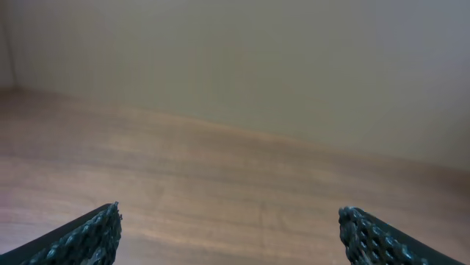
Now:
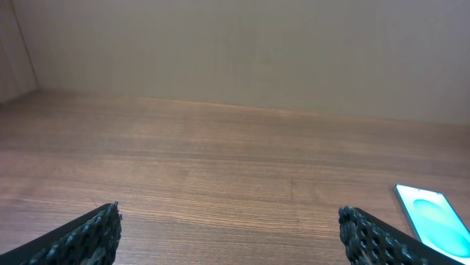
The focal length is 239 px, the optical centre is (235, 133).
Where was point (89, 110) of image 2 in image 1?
[69, 116]
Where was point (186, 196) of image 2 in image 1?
[160, 214]
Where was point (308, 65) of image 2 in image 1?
[288, 94]
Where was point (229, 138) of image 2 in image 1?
[207, 157]
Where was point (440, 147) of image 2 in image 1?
[397, 181]
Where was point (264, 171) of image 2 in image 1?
[237, 193]
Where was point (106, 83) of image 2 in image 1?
[90, 89]
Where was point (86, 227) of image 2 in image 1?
on the gripper
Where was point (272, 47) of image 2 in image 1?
[256, 74]
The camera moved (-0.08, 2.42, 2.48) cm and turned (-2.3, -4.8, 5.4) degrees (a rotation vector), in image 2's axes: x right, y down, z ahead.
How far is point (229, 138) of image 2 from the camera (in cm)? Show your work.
Same point in image 1: (207, 157)
Lens distortion: small
With the camera's turn undone = (207, 157) rotated by (2.3, 4.8, -5.4) degrees = (229, 149)
Disparity in y = 149 - 138 = 11 px
Pixels from centre = 149 - 133 = 16 px
Depth = (focal length × move down - pixels from centre × move ahead) / disparity = (239 × 2.42 - 16 × 2.48) / 11 = (578.38 - 39.68) / 11 = 538.7 / 11 = 49.0 cm
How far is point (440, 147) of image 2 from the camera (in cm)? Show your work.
Same point in image 1: (397, 181)
Lens distortion: small
With the camera's turn undone = (397, 181) rotated by (2.3, 4.8, -5.4) degrees = (431, 157)
Disparity in y = 157 - 147 = 10 px
Pixels from centre = 157 - 133 = 24 px
Depth = (focal length × move down - pixels from centre × move ahead) / disparity = (239 × 2.42 - 24 × 2.48) / 10 = (578.38 - 59.52) / 10 = 518.86 / 10 = 51.9 cm
